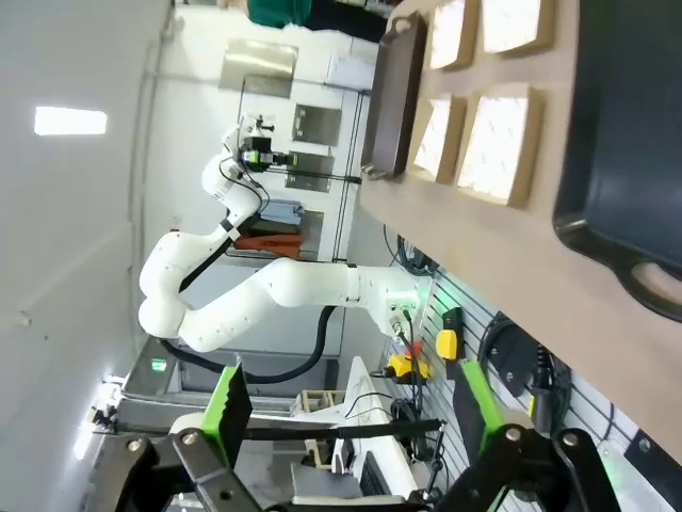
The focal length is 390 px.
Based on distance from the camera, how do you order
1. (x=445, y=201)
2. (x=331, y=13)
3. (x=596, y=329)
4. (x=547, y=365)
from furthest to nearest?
1. (x=331, y=13)
2. (x=445, y=201)
3. (x=547, y=365)
4. (x=596, y=329)

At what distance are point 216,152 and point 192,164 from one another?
318 millimetres

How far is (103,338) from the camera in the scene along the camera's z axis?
124.55 inches

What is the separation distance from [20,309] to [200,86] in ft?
10.02

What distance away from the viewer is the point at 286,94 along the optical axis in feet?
13.02

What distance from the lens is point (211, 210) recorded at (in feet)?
13.94

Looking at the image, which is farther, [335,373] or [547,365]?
[335,373]

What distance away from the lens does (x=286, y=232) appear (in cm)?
445.6

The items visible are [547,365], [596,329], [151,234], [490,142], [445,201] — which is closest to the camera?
[596,329]

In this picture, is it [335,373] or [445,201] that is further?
[335,373]

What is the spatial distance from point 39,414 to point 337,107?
4.05 m

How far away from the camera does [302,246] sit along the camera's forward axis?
4608mm

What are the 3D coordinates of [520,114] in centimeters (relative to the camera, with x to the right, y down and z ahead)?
(19.7, -16.9, 38.4)

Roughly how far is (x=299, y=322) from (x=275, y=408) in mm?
1134

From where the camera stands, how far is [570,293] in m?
0.32

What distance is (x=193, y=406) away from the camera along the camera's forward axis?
388.3cm

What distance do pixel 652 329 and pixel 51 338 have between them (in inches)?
121.23

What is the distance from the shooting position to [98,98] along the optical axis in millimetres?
2475

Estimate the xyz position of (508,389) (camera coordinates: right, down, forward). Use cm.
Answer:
(27.1, 20.8, 58.4)

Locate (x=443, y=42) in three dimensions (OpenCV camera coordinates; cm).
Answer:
(17.3, -39.6, 59.5)

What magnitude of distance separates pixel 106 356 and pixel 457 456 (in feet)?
11.85

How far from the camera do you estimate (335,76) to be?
3837 millimetres

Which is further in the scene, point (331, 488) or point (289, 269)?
point (331, 488)
